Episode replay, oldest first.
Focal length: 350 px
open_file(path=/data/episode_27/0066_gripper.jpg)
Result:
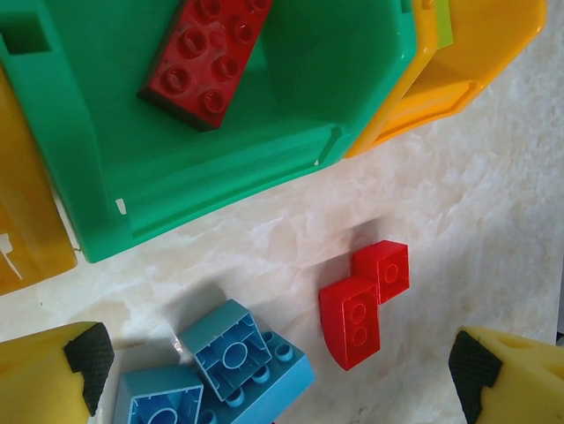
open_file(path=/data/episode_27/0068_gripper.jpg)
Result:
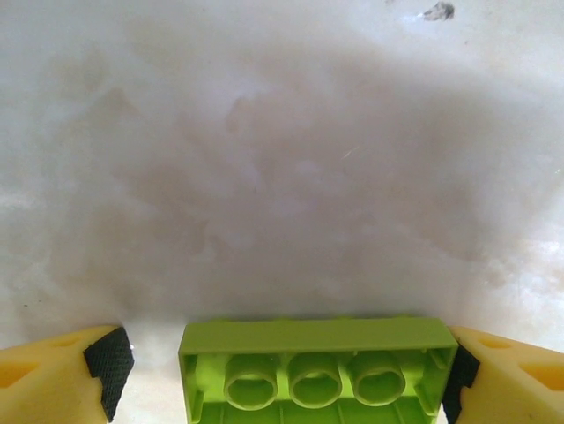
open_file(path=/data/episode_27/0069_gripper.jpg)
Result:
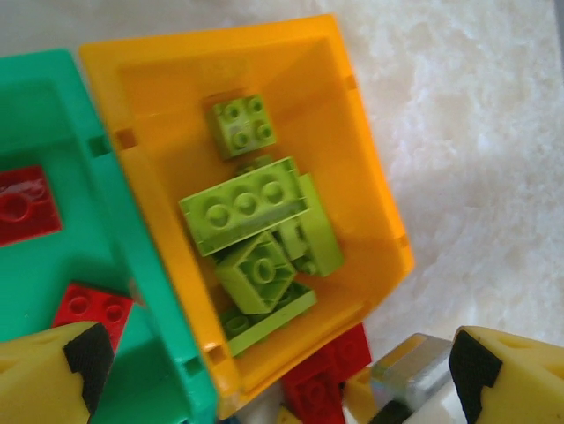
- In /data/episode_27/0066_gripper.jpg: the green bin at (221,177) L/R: left
